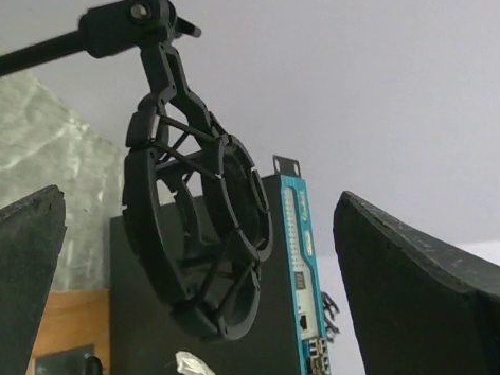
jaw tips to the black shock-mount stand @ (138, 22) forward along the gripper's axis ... 7.4 cm.
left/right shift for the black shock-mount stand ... 2.7 cm to the left.
